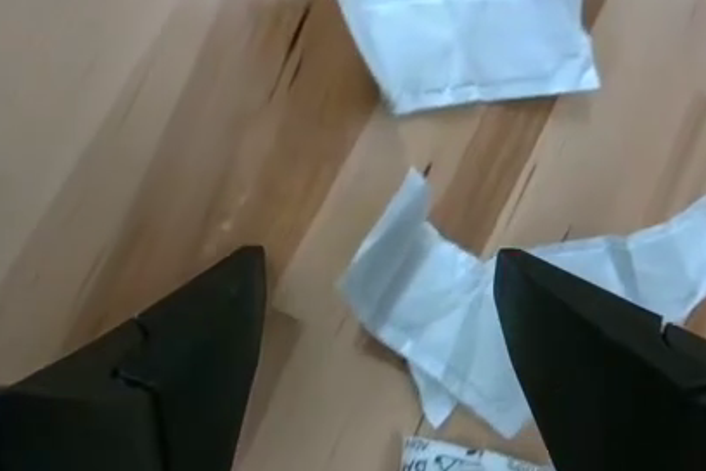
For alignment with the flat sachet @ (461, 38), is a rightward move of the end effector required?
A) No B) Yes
B)
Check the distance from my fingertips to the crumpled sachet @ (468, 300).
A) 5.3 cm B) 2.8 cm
B)
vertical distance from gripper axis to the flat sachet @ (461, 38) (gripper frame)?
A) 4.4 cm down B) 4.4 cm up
B)
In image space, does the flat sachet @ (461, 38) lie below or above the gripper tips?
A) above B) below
A)
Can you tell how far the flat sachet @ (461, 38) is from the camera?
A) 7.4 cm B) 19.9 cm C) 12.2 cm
C)
